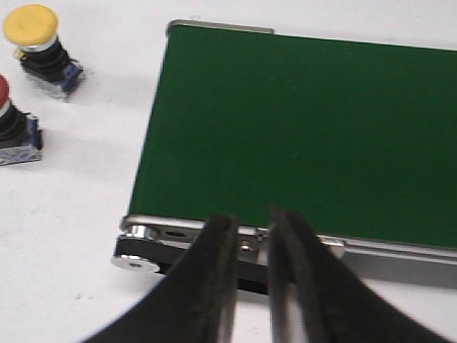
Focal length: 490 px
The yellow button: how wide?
My estimate is 37 mm.
